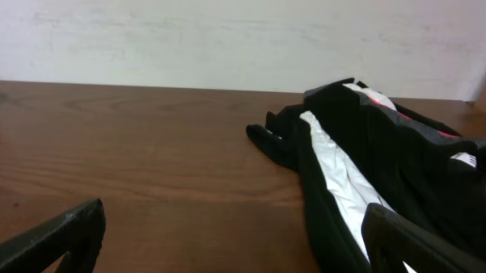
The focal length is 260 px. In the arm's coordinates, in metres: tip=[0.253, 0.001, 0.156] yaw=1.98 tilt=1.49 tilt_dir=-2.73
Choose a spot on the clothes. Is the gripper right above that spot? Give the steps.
Clothes: pixel (382, 144)
Going straight down, the gripper lands: below the image
Gap right in the image ≈ 0.214 m
Gap up in the image ≈ 0.256 m
Image right, in the arm's axes = (cos(yaw), sin(yaw)) = (cos(1.98), sin(1.98)) = (-0.398, 0.917)
Image up, in the arm's axes = (-sin(yaw), cos(yaw)) = (-0.917, -0.398)
Move = gap right × image right + gap up × image up = 0.214 × (-0.398, 0.917) + 0.256 × (-0.917, -0.398) = (-0.320, 0.094) m
Target = tip + move = (0.253, 0.001) + (-0.320, 0.094) = (-0.067, 0.095) m
Distance to move = √((-0.320)² + 0.094²) = 0.334 m
Lined up (within 0.02 m)? 0.334 ≥ 0.02, so no
